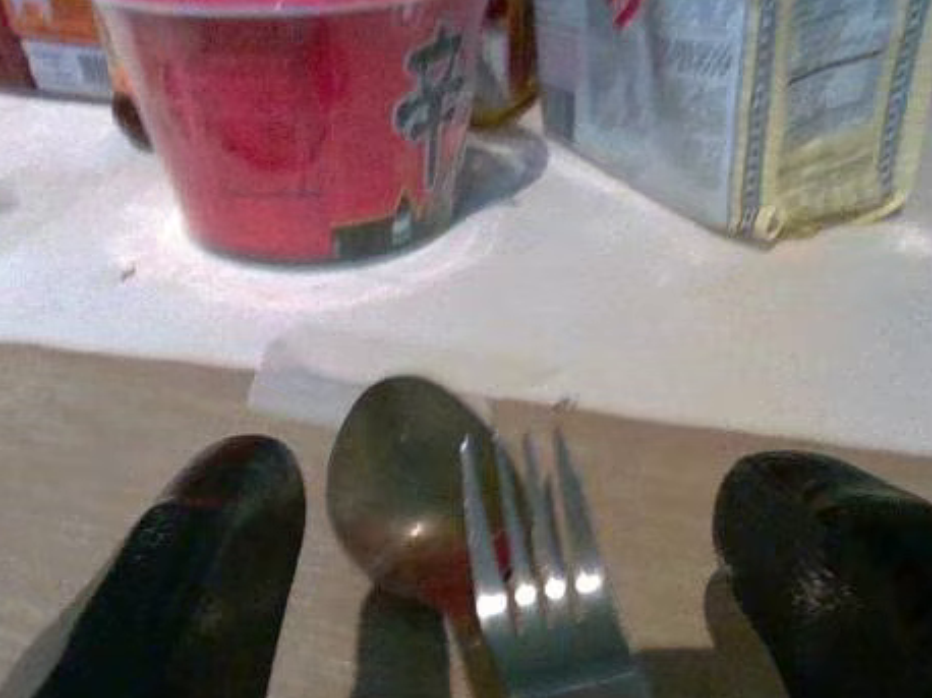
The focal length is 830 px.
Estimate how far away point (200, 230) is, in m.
0.277
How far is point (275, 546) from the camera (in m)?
0.091
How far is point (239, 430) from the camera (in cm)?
20.0
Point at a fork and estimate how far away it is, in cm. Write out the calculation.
Position in the image: (574, 680)
Endpoints: (507, 696), (631, 655)
Apparent size = √((631 - 507)² + (696 - 655)²) = 131 px
Actual size ≈ 2.2 cm
Distance from the camera = focal length · actual size / apparent size = 830 · 2.2 / 131 = 13.9 cm
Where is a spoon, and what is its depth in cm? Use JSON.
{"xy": [393, 467], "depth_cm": 17.3}
